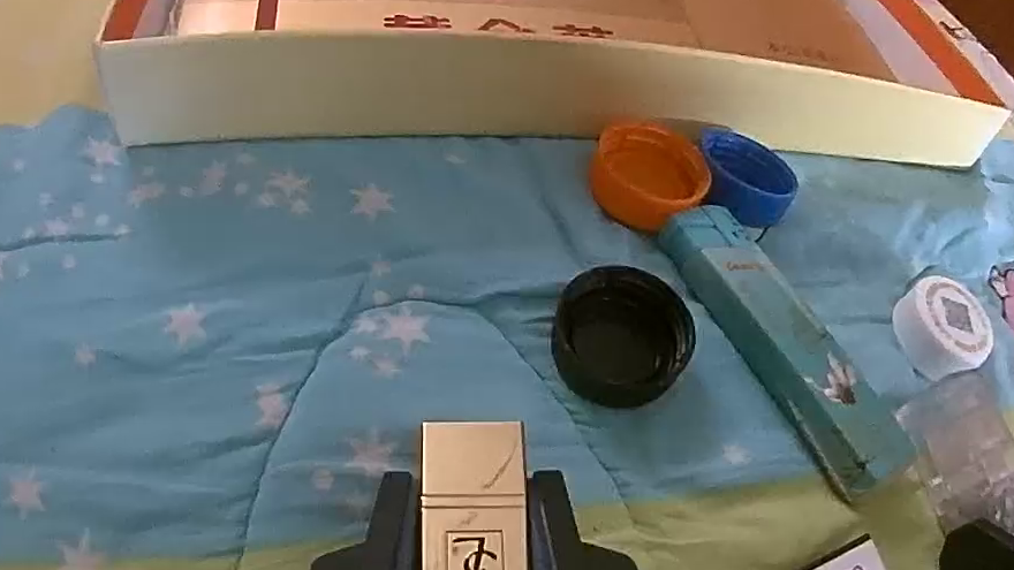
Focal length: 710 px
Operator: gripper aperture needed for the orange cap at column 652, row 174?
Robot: It's about 29mm across.
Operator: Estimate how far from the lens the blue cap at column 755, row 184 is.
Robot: It's about 188mm away.
